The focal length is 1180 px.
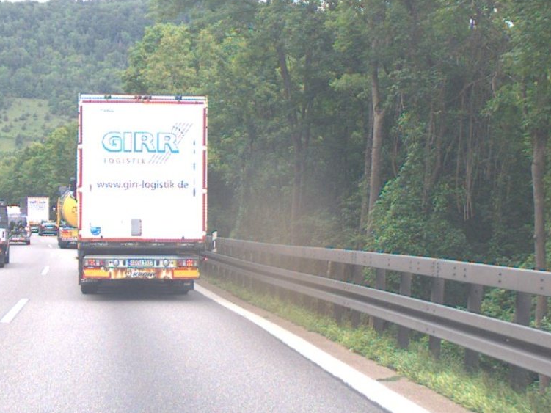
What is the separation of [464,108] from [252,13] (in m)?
19.7

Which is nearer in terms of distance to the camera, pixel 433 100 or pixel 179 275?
pixel 179 275

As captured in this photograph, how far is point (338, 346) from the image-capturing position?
48.2ft

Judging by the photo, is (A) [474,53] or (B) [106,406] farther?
(A) [474,53]

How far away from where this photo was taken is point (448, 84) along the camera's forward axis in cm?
2858

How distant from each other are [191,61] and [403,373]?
6713cm

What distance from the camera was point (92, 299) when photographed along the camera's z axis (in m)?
23.3

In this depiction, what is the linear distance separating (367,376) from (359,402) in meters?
1.75

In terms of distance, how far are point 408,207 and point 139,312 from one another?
11.1m

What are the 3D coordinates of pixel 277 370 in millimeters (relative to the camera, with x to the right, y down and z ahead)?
(20, 1594, 12086)

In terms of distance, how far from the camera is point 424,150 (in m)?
29.2

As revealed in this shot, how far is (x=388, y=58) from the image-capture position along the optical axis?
3232cm

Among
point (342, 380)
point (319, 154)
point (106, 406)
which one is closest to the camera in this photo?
point (106, 406)

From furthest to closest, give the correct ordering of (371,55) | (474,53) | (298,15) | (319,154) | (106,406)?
(319,154) > (298,15) > (371,55) > (474,53) > (106,406)

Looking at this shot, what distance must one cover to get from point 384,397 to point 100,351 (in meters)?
4.53

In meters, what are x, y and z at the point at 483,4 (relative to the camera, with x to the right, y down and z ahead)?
(4.57, -4.28, 26.94)

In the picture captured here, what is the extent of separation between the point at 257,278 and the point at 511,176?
9.63 metres

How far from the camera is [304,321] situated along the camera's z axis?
59.1 feet

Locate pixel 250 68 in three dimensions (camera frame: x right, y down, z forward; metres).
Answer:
(-1.04, -5.34, 48.48)

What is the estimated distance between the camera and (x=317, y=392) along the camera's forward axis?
10517 mm

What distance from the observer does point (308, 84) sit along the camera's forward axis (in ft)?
151

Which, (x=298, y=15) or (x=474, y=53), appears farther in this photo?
(x=298, y=15)

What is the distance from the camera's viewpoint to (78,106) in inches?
870
